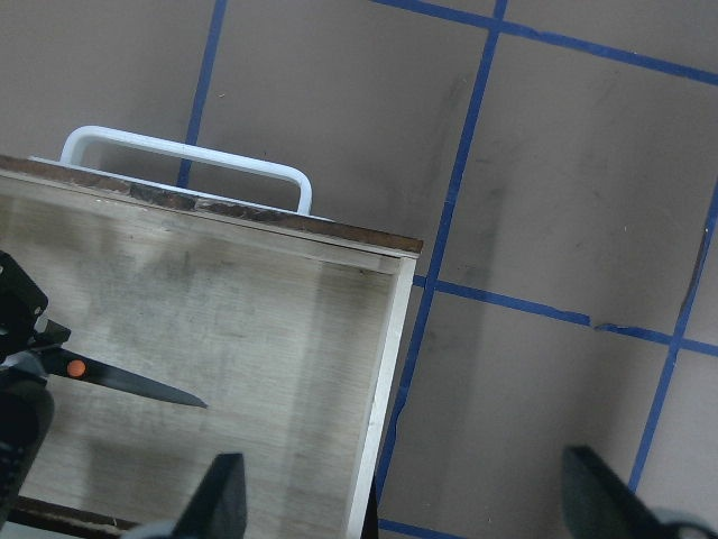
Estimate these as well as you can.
Input: To center the white handle on the gripper's axis, what sideways and vertical motion is required?
Output: Move 20.2 cm left and 13.0 cm up.
Input: Along the approach axis only, how far from the fingertips to the white handle?
Output: Still 20.3 cm.
